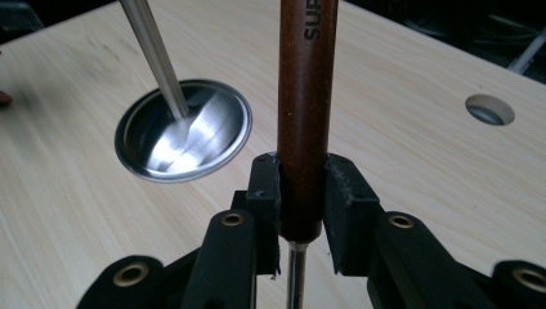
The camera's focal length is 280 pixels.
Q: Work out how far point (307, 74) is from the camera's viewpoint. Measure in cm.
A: Somewhere near 7.8 cm.
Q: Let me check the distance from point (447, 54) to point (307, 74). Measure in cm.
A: Roughly 38.1 cm.
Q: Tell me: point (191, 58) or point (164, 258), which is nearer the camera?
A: Going with point (164, 258).
